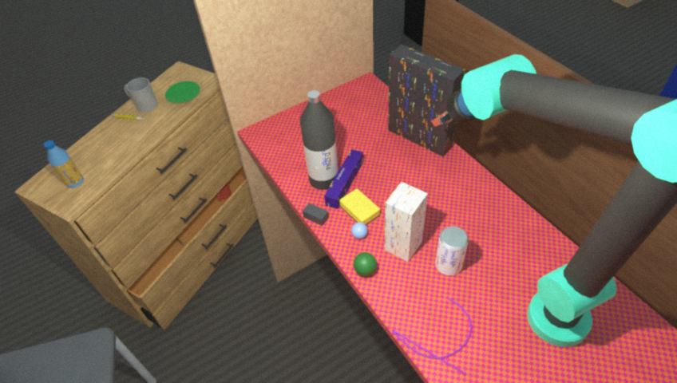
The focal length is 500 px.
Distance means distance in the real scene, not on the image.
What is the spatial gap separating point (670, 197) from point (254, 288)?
187.7 cm

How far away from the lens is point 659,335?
1110 millimetres

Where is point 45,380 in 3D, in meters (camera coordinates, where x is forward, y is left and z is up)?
(1.627, 0.946, -0.610)

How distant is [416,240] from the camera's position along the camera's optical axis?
125.3cm

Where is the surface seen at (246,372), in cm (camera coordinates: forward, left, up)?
(207.4, 38.0, -74.5)

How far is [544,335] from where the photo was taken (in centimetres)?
110.3

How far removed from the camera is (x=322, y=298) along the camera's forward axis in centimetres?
227.6

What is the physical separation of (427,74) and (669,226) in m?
0.743

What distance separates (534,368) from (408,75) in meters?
0.795

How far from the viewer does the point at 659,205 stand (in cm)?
74.1

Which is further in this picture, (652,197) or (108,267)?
(108,267)

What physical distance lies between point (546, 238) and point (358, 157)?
1.808ft

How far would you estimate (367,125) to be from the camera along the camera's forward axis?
1.612m

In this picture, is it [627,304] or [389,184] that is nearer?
[627,304]

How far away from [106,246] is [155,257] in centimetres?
28.1

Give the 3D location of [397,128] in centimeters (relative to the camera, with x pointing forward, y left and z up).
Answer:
(155.4, -18.4, 19.4)

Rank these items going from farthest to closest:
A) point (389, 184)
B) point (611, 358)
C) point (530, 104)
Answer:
point (389, 184)
point (611, 358)
point (530, 104)

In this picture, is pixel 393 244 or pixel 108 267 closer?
pixel 393 244

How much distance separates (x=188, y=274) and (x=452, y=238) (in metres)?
1.430

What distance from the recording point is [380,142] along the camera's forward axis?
1558 millimetres

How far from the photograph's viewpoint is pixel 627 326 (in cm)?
112.7

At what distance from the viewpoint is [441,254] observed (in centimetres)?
119.3

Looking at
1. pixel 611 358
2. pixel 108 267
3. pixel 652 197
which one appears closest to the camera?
pixel 652 197
